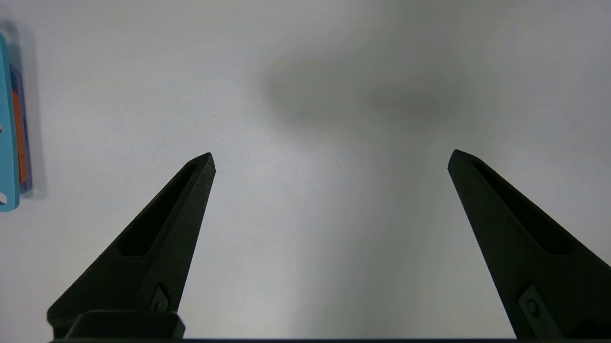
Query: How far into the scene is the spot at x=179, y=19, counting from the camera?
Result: 7 inches
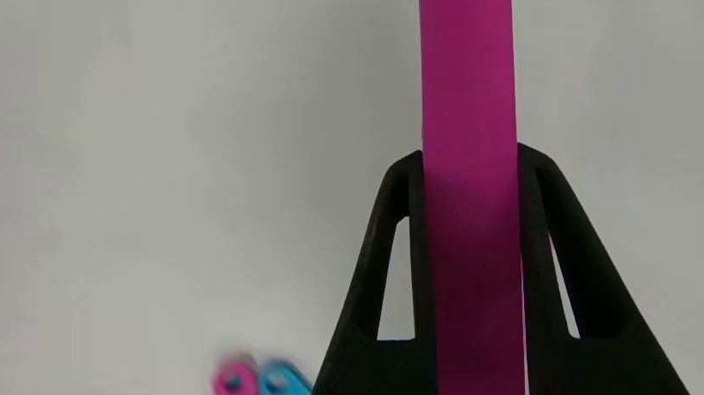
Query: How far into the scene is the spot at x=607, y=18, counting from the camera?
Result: 12 inches
